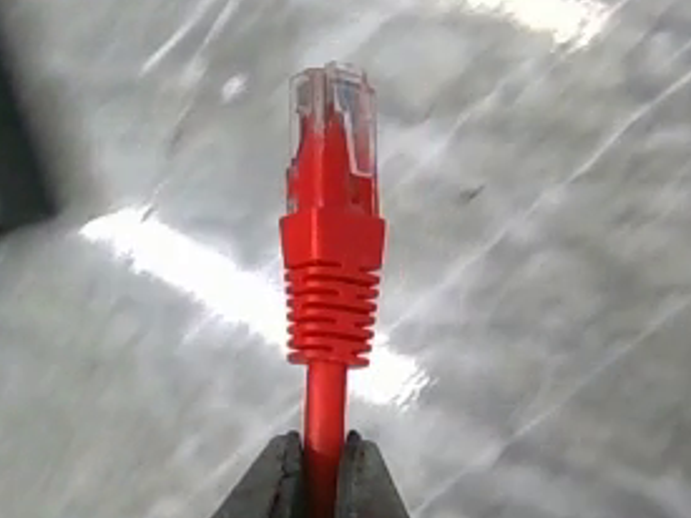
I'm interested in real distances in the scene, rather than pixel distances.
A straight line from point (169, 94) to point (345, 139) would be 9.9cm long.
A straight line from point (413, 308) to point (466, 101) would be 4.5cm long.
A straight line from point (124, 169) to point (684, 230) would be 12.7cm long.
